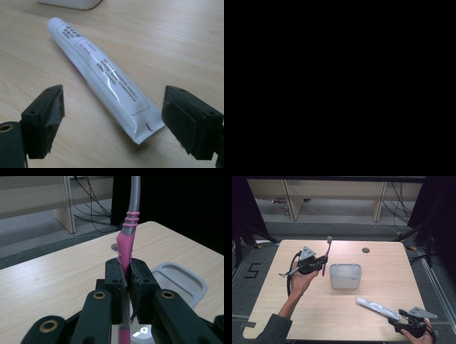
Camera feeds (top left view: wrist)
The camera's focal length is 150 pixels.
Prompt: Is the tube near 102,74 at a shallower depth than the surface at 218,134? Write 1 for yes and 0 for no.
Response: 0

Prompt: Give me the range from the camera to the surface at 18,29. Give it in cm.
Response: 25.2cm.

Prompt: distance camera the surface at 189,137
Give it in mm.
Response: 75mm.

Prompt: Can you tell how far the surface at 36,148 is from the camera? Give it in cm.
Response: 6.5cm.

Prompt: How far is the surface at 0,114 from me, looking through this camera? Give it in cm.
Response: 15.6cm.

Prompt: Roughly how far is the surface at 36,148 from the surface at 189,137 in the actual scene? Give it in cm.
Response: 7.2cm.

